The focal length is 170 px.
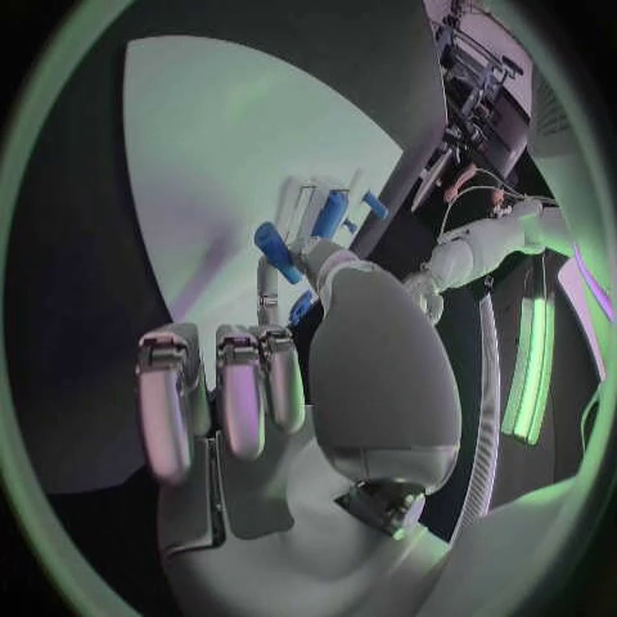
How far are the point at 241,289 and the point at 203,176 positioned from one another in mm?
111

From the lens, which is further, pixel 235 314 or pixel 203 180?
pixel 235 314

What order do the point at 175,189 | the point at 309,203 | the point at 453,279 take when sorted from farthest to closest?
the point at 453,279
the point at 309,203
the point at 175,189

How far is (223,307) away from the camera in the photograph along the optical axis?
0.173 m

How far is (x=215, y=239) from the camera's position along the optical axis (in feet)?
0.369

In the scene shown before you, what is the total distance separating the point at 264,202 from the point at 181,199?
0.065 meters

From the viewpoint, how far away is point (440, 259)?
0.330m

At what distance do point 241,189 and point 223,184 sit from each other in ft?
0.049

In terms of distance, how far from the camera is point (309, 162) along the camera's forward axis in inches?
5.06

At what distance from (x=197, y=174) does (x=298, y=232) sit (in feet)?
0.356

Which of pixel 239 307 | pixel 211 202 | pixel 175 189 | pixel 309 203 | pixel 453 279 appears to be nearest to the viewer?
pixel 175 189

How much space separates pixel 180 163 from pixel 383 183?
0.340m

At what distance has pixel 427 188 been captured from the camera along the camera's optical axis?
122.8 centimetres

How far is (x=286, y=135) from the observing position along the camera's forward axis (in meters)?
0.096

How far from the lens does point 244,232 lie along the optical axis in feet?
0.429

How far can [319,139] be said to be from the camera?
11.7cm

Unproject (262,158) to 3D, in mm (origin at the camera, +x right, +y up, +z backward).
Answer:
(-27, 80, -97)

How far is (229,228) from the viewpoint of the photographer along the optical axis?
0.381ft

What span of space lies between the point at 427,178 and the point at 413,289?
1472 mm

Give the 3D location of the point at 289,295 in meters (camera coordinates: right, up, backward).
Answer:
(-0.025, 0.019, -0.310)

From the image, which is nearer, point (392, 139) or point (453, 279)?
point (392, 139)

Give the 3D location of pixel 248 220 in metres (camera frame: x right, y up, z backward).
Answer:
(-0.043, 0.056, -0.125)

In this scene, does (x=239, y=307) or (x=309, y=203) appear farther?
(x=239, y=307)
